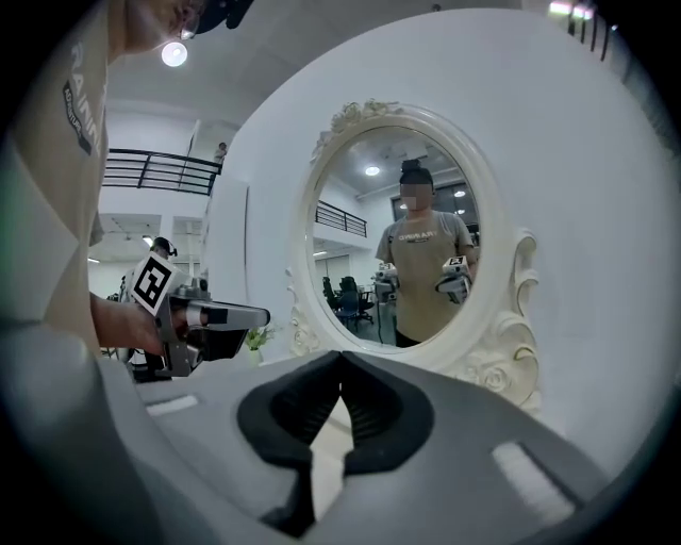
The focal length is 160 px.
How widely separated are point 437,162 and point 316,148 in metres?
0.414

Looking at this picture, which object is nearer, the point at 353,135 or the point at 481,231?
the point at 481,231

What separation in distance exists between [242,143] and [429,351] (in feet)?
8.447

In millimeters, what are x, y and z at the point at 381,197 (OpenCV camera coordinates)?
(102, -194, 396)

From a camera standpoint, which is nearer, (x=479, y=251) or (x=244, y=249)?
(x=479, y=251)

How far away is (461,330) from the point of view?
0.791ft

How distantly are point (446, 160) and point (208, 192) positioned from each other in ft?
13.367

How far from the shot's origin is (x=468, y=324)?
0.766ft

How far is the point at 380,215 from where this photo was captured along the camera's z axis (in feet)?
1.314

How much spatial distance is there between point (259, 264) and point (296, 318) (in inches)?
19.69

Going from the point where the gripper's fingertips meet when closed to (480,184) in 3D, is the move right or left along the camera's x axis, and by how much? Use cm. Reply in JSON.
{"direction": "right", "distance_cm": 26.0}

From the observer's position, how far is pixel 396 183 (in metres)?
0.364

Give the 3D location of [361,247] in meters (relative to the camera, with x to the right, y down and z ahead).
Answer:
(0.052, -0.066, 0.439)

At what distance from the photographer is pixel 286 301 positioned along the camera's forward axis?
641mm

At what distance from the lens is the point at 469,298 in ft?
0.827

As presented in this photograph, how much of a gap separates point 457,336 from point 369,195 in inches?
15.50

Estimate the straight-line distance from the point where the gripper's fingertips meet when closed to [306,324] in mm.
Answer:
441

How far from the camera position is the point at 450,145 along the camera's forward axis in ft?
0.786

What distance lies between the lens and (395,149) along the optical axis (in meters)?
0.352

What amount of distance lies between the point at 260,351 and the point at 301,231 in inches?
18.98

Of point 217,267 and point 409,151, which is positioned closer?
point 409,151

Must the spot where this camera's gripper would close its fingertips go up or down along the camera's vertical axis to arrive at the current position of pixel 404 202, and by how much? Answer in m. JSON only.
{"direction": "up", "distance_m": 0.218}

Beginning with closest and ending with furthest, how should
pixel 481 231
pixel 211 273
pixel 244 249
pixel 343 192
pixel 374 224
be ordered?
pixel 481 231
pixel 374 224
pixel 343 192
pixel 211 273
pixel 244 249

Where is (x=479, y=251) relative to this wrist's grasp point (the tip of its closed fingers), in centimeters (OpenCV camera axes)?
(26.1, -8.9, 13.8)

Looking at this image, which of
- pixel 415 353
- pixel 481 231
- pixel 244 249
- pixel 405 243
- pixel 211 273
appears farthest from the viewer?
pixel 244 249

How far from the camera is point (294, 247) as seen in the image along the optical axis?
55.6 centimetres

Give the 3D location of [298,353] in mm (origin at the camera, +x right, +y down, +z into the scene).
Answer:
(-162, 304, 542)
